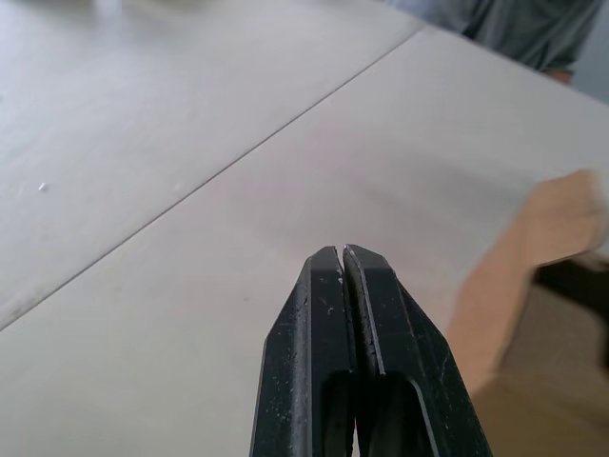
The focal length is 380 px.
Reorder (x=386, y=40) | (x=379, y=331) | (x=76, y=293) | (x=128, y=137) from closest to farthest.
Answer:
(x=379, y=331)
(x=76, y=293)
(x=128, y=137)
(x=386, y=40)

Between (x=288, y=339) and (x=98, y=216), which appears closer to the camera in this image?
(x=288, y=339)

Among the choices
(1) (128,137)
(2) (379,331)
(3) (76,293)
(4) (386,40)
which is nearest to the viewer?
(2) (379,331)

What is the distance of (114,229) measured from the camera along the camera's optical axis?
19.9cm

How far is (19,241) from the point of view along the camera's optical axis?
184 mm

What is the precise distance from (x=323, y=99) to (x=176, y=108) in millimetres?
124

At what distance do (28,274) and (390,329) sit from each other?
0.601 feet

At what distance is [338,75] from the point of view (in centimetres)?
36.1

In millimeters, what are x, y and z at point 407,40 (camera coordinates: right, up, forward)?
(127, 229, 458)

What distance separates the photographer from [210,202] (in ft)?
0.727

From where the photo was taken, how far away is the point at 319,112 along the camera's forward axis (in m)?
0.311

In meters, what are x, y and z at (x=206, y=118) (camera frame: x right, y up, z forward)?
(-0.072, 0.079, 0.274)

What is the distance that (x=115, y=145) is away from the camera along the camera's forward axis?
0.238 metres

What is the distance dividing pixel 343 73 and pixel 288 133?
0.125 metres

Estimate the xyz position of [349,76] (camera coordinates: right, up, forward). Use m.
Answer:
(0.044, 0.146, 0.365)

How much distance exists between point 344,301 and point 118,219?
172 mm

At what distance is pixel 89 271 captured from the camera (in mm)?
182

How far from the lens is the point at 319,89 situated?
33.6cm

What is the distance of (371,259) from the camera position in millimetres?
80

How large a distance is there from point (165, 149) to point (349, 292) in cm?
20.5

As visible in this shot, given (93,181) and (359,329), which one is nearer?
(359,329)

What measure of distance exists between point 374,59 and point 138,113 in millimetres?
258

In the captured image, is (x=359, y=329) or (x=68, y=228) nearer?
(x=359, y=329)
